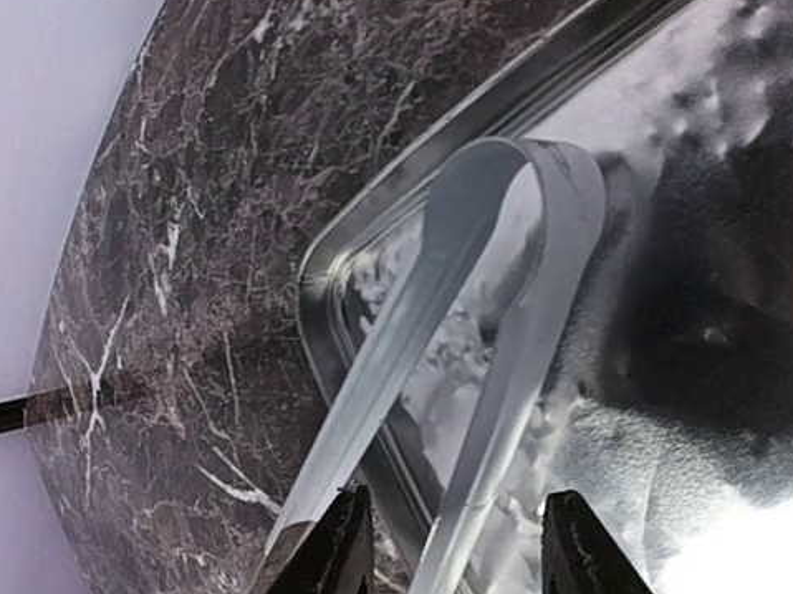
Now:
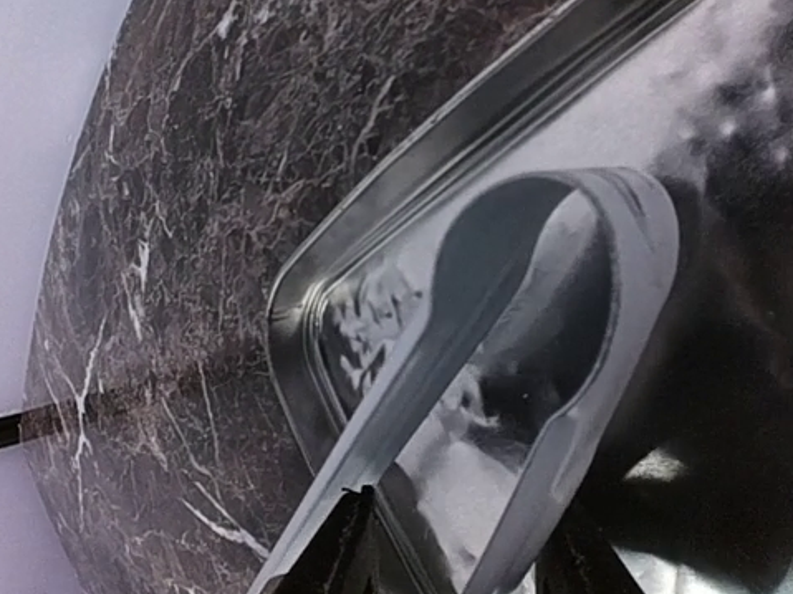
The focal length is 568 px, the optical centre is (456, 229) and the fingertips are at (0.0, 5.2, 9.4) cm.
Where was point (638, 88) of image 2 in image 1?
[611, 94]
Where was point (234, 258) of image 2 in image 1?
[264, 236]
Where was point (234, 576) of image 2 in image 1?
[245, 537]
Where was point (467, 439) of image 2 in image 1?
[469, 385]
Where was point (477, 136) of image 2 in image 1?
[483, 130]
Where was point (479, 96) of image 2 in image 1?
[485, 99]
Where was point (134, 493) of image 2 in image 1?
[148, 465]
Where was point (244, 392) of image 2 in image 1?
[267, 357]
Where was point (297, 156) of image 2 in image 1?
[327, 146]
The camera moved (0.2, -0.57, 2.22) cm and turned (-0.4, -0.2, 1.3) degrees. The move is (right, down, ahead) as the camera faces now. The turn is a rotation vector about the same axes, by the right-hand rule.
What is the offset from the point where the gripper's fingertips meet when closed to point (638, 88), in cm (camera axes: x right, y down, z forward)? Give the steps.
Same point in image 1: (611, 94)
Lens distortion: small
Without the rotation = (611, 94) rotated by (0.4, 0.2, -1.3) degrees = (610, 86)
Parallax in x = 610 - 638 = -28 px
Pixels from centre = 610 - 456 = 154 px
Depth = (focal length × move right - pixels from centre × move ahead) / parallax = (568 × 0.2 - 154 × 2.22) / (-28) = (113.6 - 341.88) / (-28) = -228.28 / (-28) = 8.2 cm
Right of the camera ≈ 2.8 cm
Down from the camera ≈ -2.1 cm
From the fingertips = (right, down, depth) - fingertips = (2.8, -2.1, 8.2) - (0.0, 5.2, 9.4) = (2.8, -7.3, -1.2) cm
If I closed now, would that point be between the fingertips? no
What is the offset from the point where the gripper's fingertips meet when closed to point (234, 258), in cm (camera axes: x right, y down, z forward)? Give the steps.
Same point in image 1: (264, 236)
Lens distortion: too large to triangulate
Estimated depth ≈ 14.8 cm
Right of the camera ≈ -6.1 cm
Down from the camera ≈ 0.8 cm
From the fingertips = (right, down, depth) - fingertips = (-6.1, 0.8, 14.8) - (0.0, 5.2, 9.4) = (-6.1, -4.4, 5.4) cm
If I closed now, would that point be between the fingertips? no
